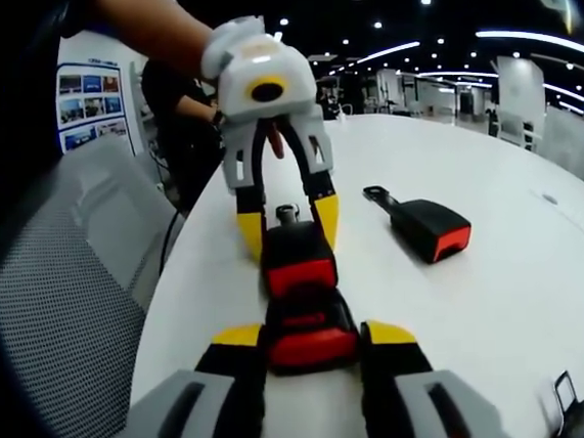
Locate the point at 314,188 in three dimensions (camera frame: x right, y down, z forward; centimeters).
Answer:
(1.9, -2.5, 18.1)

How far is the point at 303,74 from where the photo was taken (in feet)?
0.413

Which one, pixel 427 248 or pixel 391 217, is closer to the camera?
pixel 427 248

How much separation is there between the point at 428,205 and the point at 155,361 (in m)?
0.268

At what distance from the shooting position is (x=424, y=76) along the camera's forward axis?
413.9 cm

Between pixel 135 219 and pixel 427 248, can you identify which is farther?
pixel 135 219

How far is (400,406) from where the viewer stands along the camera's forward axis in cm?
3.9

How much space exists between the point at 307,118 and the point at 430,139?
59.3cm

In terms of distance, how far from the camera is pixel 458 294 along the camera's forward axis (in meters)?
0.116

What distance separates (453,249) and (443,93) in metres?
6.458

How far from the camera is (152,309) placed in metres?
0.157

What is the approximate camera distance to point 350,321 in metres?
0.103

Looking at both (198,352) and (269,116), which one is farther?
(269,116)

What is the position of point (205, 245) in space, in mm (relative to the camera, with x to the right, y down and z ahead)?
(-101, 29, 237)

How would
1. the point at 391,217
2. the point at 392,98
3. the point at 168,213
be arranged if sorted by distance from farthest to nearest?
1. the point at 392,98
2. the point at 168,213
3. the point at 391,217

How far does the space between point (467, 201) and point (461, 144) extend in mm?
453

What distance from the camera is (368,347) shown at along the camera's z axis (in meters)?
0.080

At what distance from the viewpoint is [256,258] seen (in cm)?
18.3

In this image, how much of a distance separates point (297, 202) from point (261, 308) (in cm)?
16.7

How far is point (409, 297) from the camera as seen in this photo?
0.128 metres

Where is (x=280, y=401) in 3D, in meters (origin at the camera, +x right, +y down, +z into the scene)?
(-0.008, 0.096, 0.085)

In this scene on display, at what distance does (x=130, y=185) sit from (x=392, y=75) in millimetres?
6515

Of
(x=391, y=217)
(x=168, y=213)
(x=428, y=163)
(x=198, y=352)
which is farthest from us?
(x=428, y=163)
